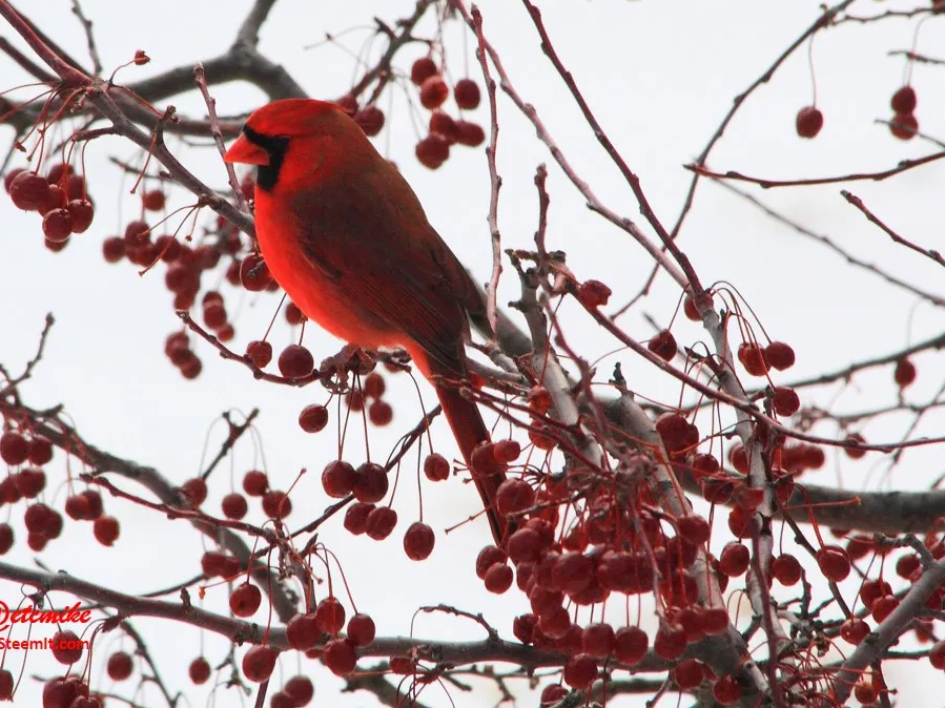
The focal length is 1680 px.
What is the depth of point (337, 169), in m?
0.744
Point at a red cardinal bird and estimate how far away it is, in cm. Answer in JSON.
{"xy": [365, 255], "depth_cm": 72.5}
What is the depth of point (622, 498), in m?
0.478
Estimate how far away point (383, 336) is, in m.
0.719
